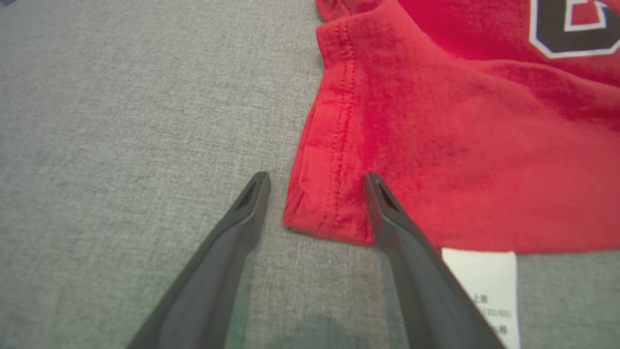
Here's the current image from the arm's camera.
What's the camera depth reading for the spot at <171, 225> (centimetres)? Just the number.
=> 8.7
How far off is the spot at <101, 40> from whoever took this picture (centimetres)? Just the number.
=> 14.0
The spot at <145, 136>: more than 7 cm from the lens or not? True or false?
=> True.
The spot at <337, 263> from the spot at <216, 53>, distance (centimetres)? Just the number.
=> 12.9
Are the camera and the spot at <216, 53> separated by more than 8 cm? True or false?
=> True.
Please tell me the depth of the spot at <337, 263> as seen from the camera. I need it in centimetres. Just the number.
=> 8.5
How far into the scene is the spot at <330, 214>, counting from the camera (centimetres)? Just the number.
=> 9.0
